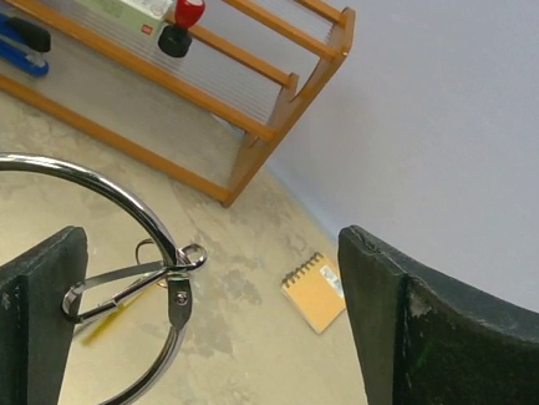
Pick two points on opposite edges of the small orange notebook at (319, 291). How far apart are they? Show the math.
Physical size ~ 8.5 cm
Opposite edges: (299, 266), (339, 314)
Size in the image = sqrt((339 - 299)**2 + (314 - 266)**2) = 62 px
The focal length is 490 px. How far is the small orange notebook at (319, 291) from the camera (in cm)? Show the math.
Depth = focal length * physical size / size in the image = 490 * 8.5 / 62 = 67.2 cm
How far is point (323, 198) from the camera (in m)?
0.797
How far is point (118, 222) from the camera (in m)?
0.633
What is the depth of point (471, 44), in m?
0.576
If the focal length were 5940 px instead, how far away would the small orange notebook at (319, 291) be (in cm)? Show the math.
Depth = focal length * physical size / size in the image = 5940 * 8.5 / 62 = 814.4 cm
